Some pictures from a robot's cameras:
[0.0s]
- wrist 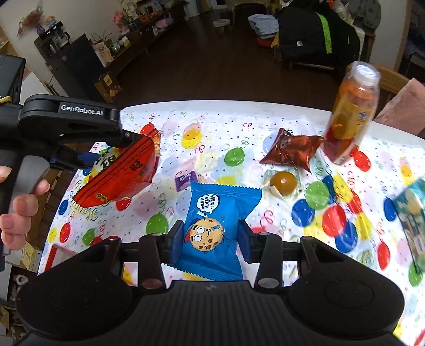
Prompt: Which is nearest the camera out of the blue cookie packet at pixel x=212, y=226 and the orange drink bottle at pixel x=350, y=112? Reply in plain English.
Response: The blue cookie packet, I think.

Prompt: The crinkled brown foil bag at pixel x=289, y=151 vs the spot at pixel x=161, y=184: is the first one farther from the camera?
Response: No.

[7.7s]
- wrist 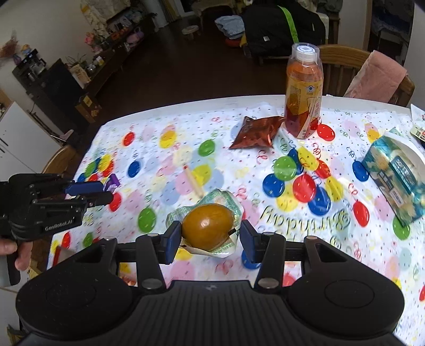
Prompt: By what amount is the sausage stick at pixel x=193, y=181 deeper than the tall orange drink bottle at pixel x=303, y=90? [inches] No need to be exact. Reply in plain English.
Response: It's 4 inches deeper.

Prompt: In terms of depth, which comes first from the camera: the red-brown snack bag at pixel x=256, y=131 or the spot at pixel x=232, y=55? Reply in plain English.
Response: The red-brown snack bag at pixel x=256, y=131 is the nearer one.

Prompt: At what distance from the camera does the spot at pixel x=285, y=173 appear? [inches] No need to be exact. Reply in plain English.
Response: 14 inches or so.

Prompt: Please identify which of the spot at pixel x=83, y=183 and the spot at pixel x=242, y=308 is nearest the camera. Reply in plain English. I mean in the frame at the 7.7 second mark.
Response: That would be the spot at pixel x=242, y=308.

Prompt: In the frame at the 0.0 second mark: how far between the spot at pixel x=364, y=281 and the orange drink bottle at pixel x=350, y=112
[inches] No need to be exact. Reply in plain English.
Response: approx 10 inches

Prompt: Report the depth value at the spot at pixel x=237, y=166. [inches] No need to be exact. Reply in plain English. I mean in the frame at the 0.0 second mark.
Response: 14 inches, roughly.

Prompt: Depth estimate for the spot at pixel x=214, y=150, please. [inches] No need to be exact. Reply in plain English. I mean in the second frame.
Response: Close to 16 inches.

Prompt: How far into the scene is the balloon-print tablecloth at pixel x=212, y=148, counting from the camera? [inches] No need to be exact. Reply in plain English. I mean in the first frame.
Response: Close to 15 inches.

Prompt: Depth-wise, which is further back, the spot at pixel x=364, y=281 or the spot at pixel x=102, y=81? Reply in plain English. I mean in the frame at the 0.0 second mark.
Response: I think the spot at pixel x=102, y=81.

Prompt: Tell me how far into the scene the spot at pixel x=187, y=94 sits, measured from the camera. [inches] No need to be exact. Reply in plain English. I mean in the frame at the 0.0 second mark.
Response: That's 67 inches.

